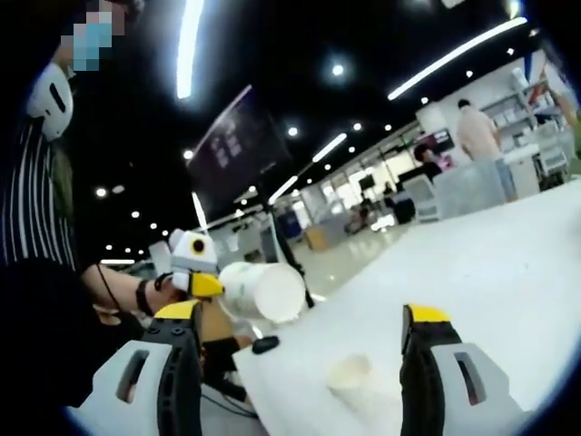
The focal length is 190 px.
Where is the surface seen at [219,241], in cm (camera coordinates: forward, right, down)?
(615.5, -275.6, 67.7)

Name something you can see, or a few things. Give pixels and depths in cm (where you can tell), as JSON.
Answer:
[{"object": "table", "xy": [490, 263]}, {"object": "upright cup", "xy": [349, 372], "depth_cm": 20.1}, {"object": "tilted cup", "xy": [263, 291], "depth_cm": 15.1}]

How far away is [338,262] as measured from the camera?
4.035 m

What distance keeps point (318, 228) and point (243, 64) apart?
181.17 inches

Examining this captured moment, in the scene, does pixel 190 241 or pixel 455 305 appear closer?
pixel 190 241

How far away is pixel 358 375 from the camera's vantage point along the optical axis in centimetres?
18.6

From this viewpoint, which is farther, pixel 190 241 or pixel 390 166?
pixel 390 166

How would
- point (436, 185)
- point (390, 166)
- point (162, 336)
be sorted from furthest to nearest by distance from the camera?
point (390, 166), point (436, 185), point (162, 336)

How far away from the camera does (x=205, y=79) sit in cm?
168.7

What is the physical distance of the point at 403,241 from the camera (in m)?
0.965

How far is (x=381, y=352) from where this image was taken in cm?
31.5

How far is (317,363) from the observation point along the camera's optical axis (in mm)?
368

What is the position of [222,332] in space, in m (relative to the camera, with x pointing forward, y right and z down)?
(1.523, -0.742, 1.073)

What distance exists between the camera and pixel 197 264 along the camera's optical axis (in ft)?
0.915

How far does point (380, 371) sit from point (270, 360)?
0.318m

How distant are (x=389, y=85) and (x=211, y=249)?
4281 millimetres

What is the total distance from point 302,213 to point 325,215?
0.747 meters

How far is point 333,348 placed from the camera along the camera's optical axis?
40.7cm
